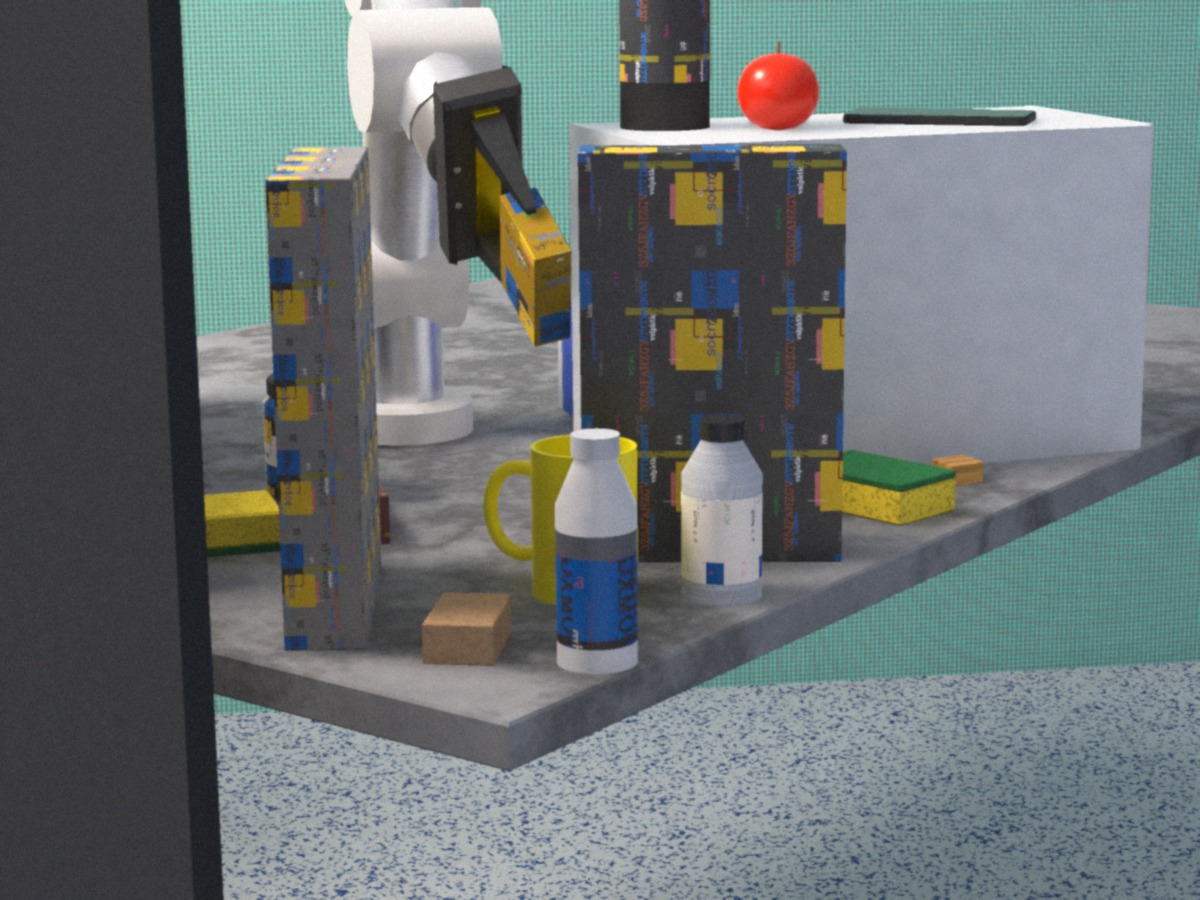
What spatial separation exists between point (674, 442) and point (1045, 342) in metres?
0.454

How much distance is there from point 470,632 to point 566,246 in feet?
1.017

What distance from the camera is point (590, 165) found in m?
1.633

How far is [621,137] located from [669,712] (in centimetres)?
228.7

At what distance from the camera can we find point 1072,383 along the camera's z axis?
2.001 m

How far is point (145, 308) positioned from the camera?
1.099m

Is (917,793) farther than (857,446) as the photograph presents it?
Yes

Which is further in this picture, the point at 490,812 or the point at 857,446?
the point at 490,812

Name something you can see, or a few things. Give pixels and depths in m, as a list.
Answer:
- sponge (895, 488): 1.784 m
- box (719, 324): 1.655 m

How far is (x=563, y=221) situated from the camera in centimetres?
399.4

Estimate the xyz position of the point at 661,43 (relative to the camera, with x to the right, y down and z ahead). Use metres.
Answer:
(0.051, -0.334, 1.943)

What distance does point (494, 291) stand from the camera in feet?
9.595

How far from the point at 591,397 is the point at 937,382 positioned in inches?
16.10

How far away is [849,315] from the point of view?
1.923 metres

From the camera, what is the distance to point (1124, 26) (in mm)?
4053

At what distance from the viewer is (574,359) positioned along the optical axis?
2081mm

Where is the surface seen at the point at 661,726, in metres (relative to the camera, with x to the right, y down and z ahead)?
(0.104, 0.469, 4.013)

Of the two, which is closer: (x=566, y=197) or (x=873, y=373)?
(x=873, y=373)
